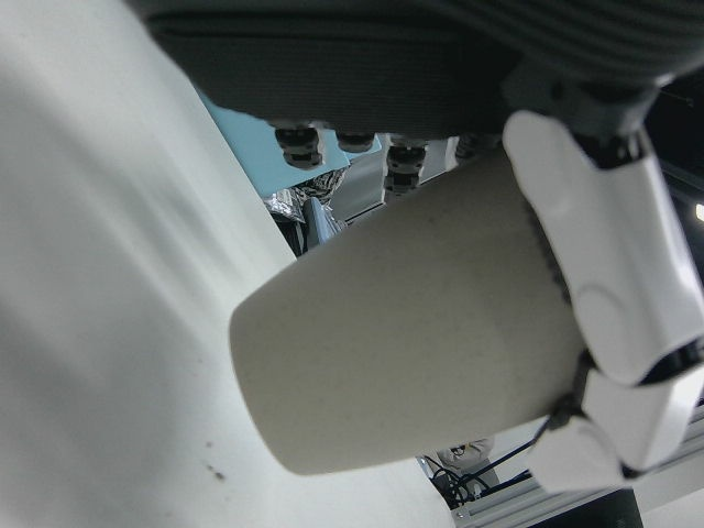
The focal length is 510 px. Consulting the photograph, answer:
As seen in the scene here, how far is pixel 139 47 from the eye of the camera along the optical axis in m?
0.331

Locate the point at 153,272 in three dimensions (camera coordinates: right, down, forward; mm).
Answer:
(-84, 4, 213)

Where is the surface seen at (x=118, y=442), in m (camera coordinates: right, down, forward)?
(-0.068, 0.052, 0.147)

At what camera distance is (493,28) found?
6.1 centimetres

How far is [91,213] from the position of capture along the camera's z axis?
0.615ft

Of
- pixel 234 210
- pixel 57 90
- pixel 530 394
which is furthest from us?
pixel 234 210

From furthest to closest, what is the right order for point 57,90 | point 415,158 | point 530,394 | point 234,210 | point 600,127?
point 234,210
point 57,90
point 415,158
point 530,394
point 600,127

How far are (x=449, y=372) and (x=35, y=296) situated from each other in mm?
115

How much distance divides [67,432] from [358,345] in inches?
3.23

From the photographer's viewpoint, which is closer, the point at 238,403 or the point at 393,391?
the point at 393,391

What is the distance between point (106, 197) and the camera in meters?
0.203

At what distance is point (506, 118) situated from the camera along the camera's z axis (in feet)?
0.282

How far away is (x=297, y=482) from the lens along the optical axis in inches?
10.16

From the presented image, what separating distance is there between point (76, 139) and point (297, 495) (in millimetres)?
190

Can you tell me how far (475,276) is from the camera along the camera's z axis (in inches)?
4.00

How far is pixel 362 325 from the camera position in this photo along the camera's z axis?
0.358ft

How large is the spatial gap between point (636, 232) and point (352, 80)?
0.155 feet

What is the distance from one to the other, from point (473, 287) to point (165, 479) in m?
0.120

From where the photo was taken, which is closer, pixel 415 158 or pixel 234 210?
pixel 415 158

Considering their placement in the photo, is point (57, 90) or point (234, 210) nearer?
point (57, 90)

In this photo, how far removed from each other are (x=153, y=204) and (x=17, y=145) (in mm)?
81

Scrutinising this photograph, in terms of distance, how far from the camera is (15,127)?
0.167 metres

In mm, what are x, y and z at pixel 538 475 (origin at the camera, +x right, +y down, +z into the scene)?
(39, 45, 106)
